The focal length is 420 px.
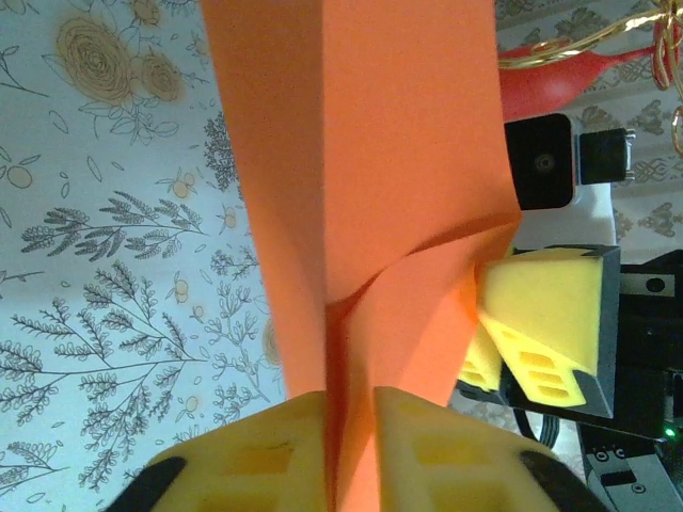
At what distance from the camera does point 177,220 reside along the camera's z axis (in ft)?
0.825

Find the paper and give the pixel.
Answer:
(363, 203)

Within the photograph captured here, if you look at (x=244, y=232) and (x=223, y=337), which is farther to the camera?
(x=244, y=232)

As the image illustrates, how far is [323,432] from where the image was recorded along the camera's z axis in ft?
0.240

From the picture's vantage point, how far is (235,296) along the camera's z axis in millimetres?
292

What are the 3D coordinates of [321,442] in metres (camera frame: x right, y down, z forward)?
(-0.004, 0.031, 0.069)

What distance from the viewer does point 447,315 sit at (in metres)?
0.124

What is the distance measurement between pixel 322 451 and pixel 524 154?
0.166 meters

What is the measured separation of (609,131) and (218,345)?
0.244m

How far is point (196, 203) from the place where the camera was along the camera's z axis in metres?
0.267

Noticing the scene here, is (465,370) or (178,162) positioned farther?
(178,162)

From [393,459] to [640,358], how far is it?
0.134 meters

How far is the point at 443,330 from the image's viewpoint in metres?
0.123

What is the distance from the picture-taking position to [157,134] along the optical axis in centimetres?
24.3

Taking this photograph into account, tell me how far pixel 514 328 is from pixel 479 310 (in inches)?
0.41

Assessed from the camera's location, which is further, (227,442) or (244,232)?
(244,232)

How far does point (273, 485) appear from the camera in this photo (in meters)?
0.057

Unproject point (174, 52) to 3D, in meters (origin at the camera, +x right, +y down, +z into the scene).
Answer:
(-0.108, -0.129, 0.261)
